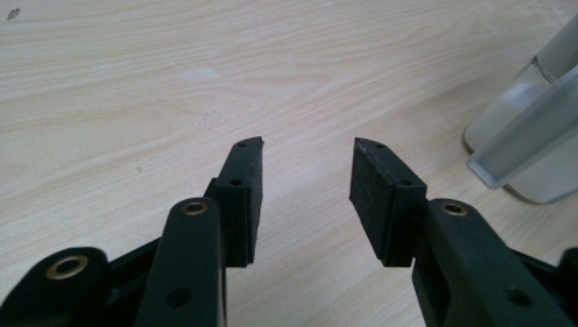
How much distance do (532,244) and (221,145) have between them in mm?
195

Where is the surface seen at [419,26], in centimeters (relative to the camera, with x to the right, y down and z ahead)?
(13.6, -14.4, 30.8)

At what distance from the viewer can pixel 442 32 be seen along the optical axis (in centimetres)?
31.1

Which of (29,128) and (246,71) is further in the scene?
(246,71)

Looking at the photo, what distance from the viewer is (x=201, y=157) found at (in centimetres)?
17.0

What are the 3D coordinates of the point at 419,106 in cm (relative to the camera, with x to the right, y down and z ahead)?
(10.2, -4.5, 23.1)

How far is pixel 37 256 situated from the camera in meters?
0.127

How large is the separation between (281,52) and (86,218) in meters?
0.179

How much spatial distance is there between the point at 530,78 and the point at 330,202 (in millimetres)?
133

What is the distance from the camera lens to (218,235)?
0.067 meters

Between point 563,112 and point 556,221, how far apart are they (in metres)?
0.097

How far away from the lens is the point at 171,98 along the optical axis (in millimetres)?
191

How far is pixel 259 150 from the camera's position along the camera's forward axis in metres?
0.105

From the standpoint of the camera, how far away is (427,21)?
1.045 ft

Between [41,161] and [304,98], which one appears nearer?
[41,161]

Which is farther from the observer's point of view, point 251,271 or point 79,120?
point 79,120

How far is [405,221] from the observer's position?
0.268 feet

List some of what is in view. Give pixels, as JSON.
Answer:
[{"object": "clear container", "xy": [525, 136]}]
